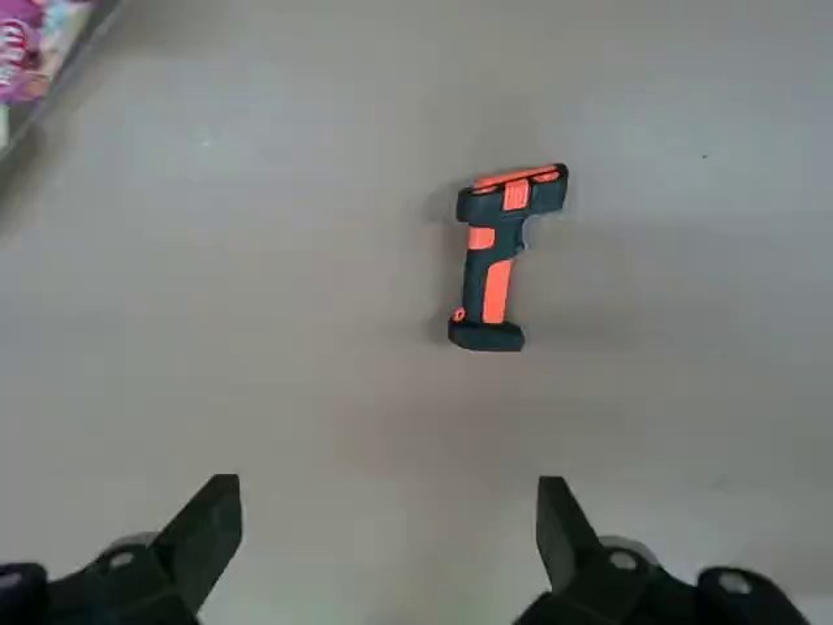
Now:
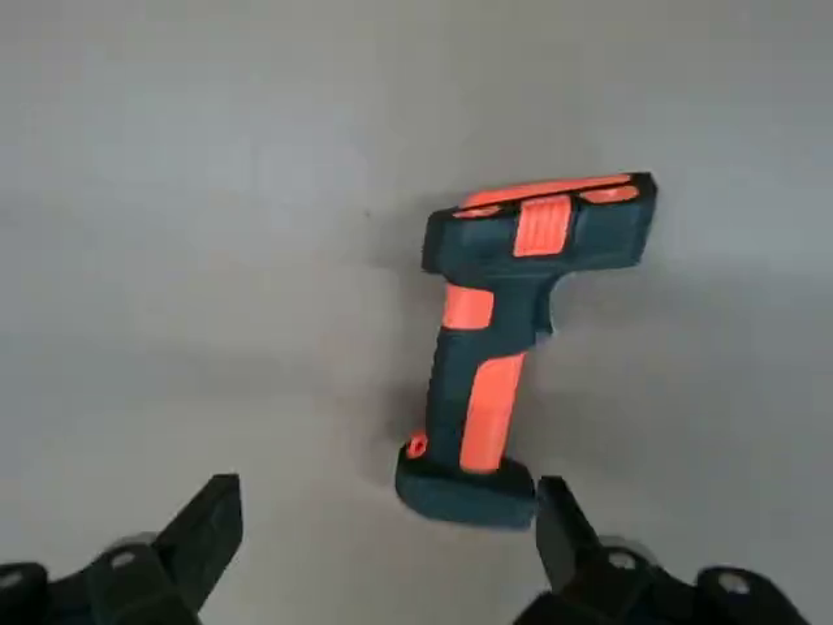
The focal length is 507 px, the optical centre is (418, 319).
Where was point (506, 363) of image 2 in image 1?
[503, 264]
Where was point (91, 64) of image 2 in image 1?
[271, 127]
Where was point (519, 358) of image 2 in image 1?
[510, 261]
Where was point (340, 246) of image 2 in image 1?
[411, 212]
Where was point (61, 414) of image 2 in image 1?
[262, 320]
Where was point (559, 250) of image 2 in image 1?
[524, 205]
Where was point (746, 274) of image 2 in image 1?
[624, 207]
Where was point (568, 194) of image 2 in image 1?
[526, 178]
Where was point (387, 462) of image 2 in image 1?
[443, 328]
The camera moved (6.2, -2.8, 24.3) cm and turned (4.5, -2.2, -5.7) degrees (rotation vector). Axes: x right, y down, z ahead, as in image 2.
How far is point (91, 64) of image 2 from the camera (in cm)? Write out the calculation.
In image 1: (271, 127)
Lens distortion: small
Corrected for the turn = (271, 127) rotated by (-4.5, 2.2, 5.7) degrees = (313, 161)
Shift in x = 313 - 91 = 222 px
Pixels from centre = 313 - 418 = -105 px
Depth = (focal length * move right - pixels from centre * move ahead) / shift = (507 * 6.2 - (-105) * 24.3) / 222 = (3143.4 - (-2551.5)) / 222 = 5694.9 / 222 = 25.7 cm
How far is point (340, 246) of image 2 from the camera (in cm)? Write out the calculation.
In image 1: (411, 212)
Lens distortion: small
Corrected for the turn = (411, 212) rotated by (-4.5, 2.2, 5.7) degrees = (439, 254)
Shift in x = 439 - 340 = 99 px
Pixels from centre = 439 - 418 = 21 px
Depth = (focal length * move right - pixels from centre * move ahead) / shift = (507 * 6.2 - 21 * 24.3) / 99 = (3143.4 - 510.3) / 99 = 2633.1 / 99 = 26.6 cm
